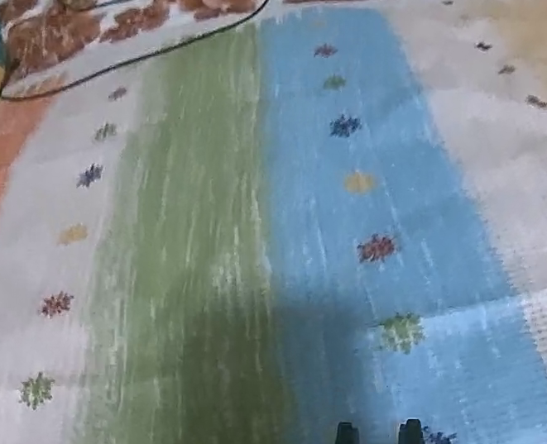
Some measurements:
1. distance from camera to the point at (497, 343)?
It's 8.1 in away.
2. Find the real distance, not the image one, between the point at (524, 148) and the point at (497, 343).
Around 5.9 in.
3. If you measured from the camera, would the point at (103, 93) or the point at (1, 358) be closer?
The point at (1, 358) is closer.
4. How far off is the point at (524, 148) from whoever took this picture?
Somewhere near 11.6 in.
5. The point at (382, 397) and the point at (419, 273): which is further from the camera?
the point at (419, 273)
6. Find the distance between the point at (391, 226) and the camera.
The camera is 10.6 in from the point at (391, 226).
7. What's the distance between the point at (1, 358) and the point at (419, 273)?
It comes to 9.3 in.
